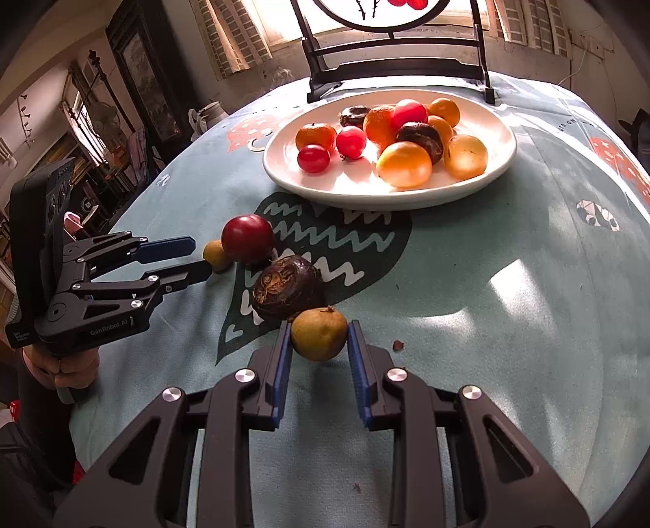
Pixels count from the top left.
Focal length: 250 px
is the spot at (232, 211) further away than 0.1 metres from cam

yes

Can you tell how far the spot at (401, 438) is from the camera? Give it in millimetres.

The spot at (401, 438) sits about 52 millimetres away.

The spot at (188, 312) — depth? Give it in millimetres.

About 182 millimetres.

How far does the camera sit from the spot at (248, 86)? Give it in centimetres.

The spot at (248, 86) sits about 109.7 centimetres away.

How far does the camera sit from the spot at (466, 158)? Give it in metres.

0.150 metres, roughly.

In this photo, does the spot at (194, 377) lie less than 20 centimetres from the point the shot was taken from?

yes

